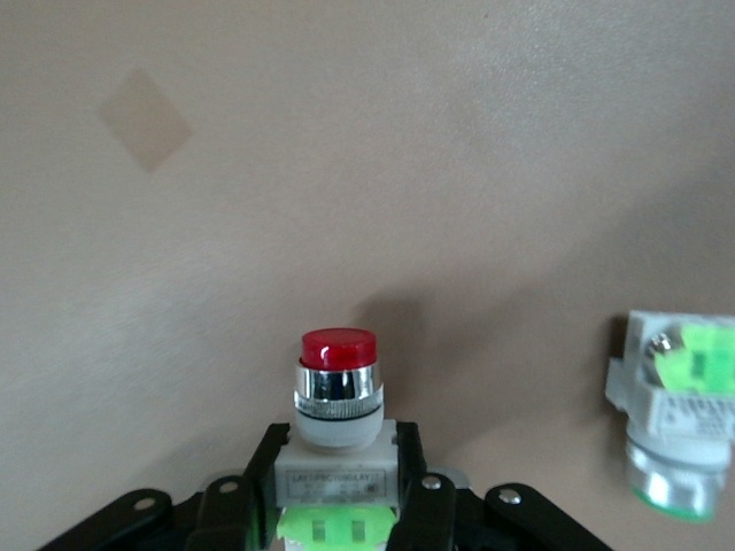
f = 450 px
Input: From the camera's point of view, how much farther is pixel (226, 402) than the red button near (339, 392)? (Unit: centimeters)
Output: 4.3 centimeters
Input: From the camera's point of view, how much farther is pixel (37, 208) than pixel (667, 406)? (Unit: centimeters)
Output: 3.1 centimeters
Input: Estimate the real-world distance between pixel (685, 497) and the red button near (339, 392). (Unit: centimeters)
Output: 11.4 centimeters
Input: How far from the camera would you say pixel (464, 25) is? (Unit: centimeters)
Output: 14.4 centimeters
Input: Give me the depth of pixel (39, 40). (Unit: centimeters)
Output: 15.4 centimeters
